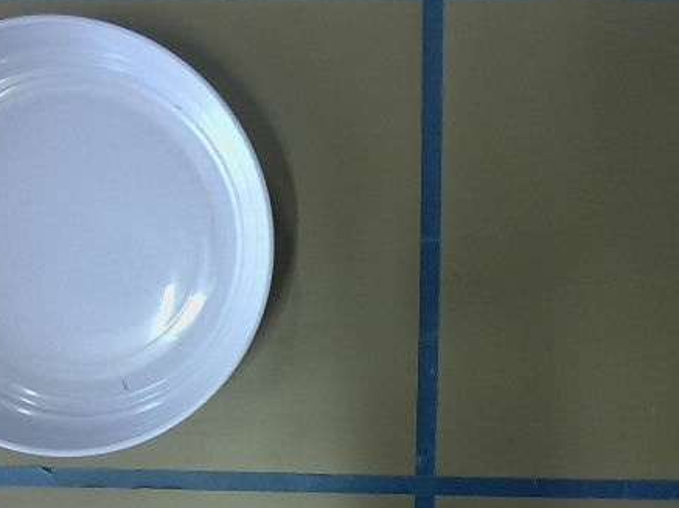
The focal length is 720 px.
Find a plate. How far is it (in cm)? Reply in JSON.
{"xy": [67, 222], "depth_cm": 34.4}
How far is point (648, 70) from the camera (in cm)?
33.2
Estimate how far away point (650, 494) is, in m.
0.350
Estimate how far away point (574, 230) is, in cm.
34.0
